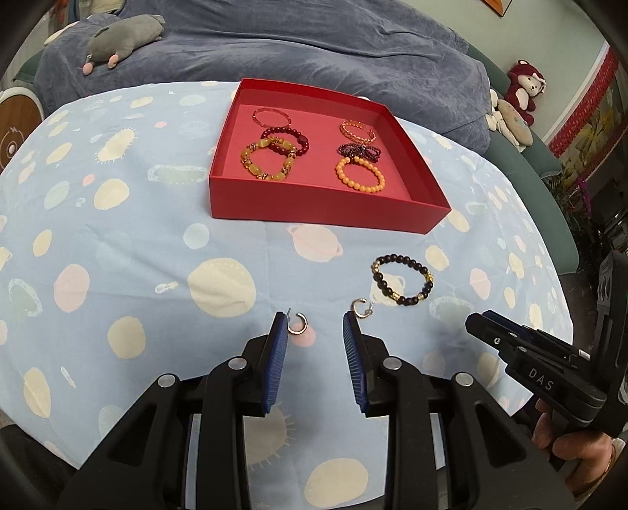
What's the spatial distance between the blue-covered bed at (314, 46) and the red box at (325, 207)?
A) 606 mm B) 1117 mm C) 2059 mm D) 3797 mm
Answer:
B
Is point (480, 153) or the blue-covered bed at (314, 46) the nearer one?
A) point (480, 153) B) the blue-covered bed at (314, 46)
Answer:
B
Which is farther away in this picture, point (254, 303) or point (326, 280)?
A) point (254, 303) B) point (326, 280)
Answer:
B
